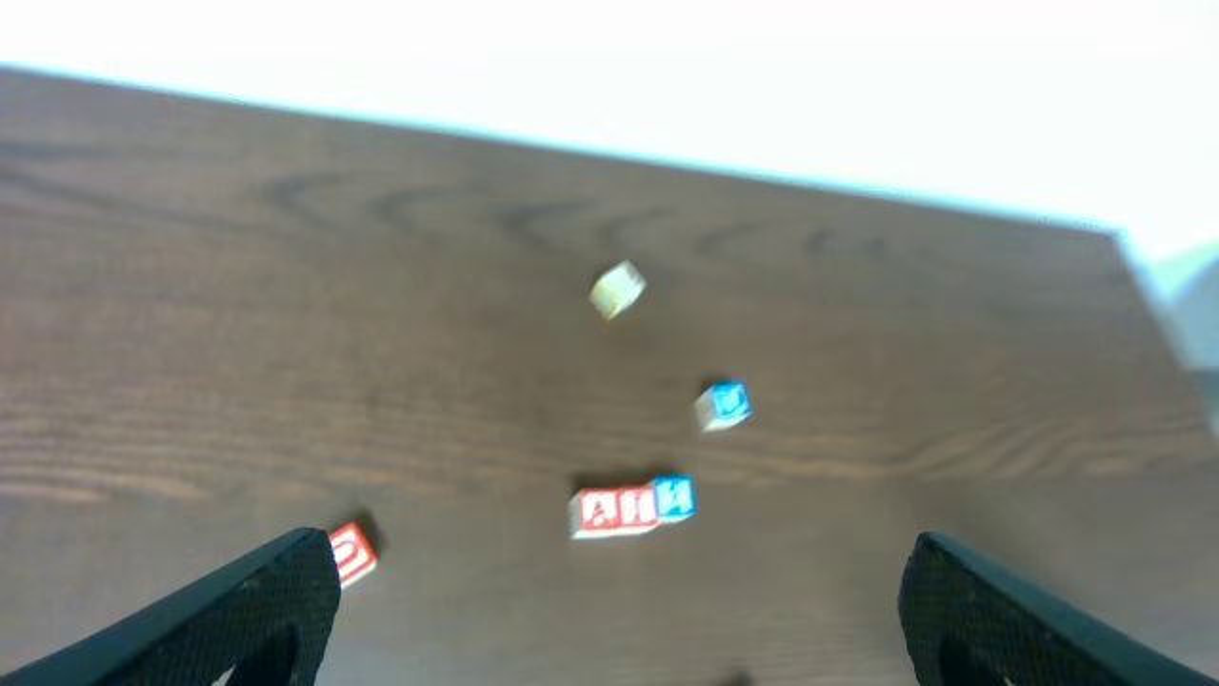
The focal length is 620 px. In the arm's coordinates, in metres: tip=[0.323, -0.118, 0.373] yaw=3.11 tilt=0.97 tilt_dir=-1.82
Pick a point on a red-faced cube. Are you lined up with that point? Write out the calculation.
Red-faced cube: pixel (349, 544)
Going straight down, the gripper lands at: (431, 640)
Gap right in the picture ≈ -0.062 m
Gap up in the picture ≈ 0.054 m
Picture right, in the arm's axes = (cos(yaw), sin(yaw)) = (cos(3.11), sin(3.11)) = (-1.000, 0.032)
Picture up, in the arm's axes = (-sin(yaw), cos(yaw)) = (-0.032, -1.000)
Move = gap right · picture right + gap up · picture up = -0.062 · (-1.000, 0.032) + 0.054 · (-0.032, -1.000) = (0.060, -0.056) m
Target = tip + move = (0.323, -0.118) + (0.060, -0.056) = (0.383, -0.174) m
Distance to move = √(0.060² + (-0.056)²) = 0.082 m
Lined up (within 0.02 m)? 0.082 ≥ 0.02, so no
